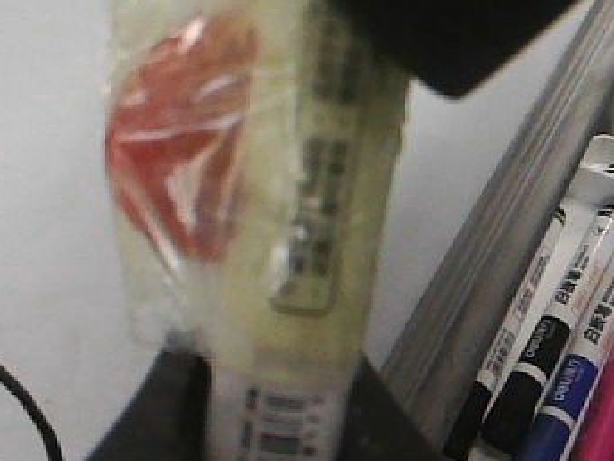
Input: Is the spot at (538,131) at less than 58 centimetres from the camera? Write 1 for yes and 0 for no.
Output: 1
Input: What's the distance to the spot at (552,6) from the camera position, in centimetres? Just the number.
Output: 7.4
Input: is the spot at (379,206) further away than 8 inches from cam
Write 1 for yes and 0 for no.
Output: 0
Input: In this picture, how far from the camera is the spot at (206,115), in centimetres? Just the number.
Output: 9.4
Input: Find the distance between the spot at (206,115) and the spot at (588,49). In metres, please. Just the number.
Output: 0.231
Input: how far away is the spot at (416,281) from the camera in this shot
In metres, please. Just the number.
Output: 0.231
